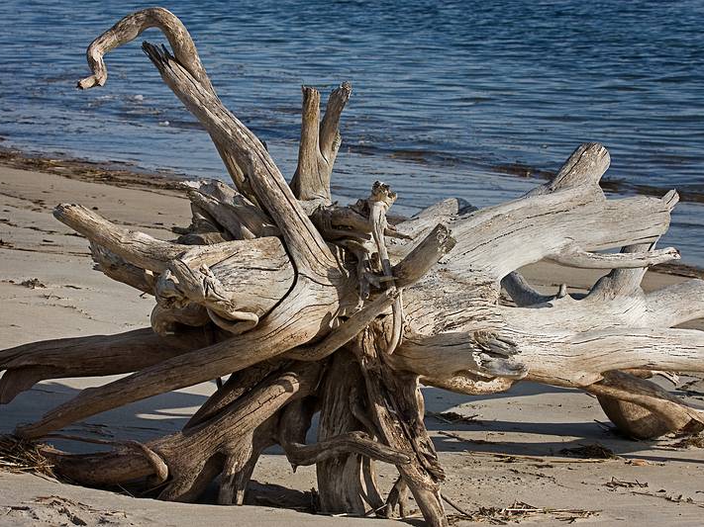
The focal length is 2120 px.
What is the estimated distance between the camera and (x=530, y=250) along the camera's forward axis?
9324 millimetres

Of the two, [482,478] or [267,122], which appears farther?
[267,122]

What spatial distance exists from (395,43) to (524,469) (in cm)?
4180

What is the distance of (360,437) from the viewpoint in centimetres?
758

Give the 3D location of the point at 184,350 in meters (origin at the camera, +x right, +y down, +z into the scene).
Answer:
(-0.68, 0.36, 8.64)

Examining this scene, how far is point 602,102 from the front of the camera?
3426 centimetres

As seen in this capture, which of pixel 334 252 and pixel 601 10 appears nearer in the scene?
pixel 334 252

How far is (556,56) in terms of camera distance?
146 ft

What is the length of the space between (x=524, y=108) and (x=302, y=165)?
25.0 meters

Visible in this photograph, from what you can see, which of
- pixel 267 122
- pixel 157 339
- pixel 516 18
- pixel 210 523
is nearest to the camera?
pixel 210 523

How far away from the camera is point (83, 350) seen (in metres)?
8.98

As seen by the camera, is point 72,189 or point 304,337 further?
point 72,189

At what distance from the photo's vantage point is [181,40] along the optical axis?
826 centimetres

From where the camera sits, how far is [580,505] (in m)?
8.32

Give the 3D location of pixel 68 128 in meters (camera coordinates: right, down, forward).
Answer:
(-4.36, -2.09, 32.65)

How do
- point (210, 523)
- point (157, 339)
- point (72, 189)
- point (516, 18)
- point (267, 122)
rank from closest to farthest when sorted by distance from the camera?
point (210, 523), point (157, 339), point (72, 189), point (267, 122), point (516, 18)

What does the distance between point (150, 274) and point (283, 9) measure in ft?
206

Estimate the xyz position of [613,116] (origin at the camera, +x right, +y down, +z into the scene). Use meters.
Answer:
(3.95, -2.23, 31.98)

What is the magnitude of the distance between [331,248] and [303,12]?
58681 millimetres

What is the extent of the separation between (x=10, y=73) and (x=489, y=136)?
1810cm

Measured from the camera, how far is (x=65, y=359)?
29.3 ft

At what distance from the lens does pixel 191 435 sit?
26.7 feet

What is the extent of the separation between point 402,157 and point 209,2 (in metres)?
50.1
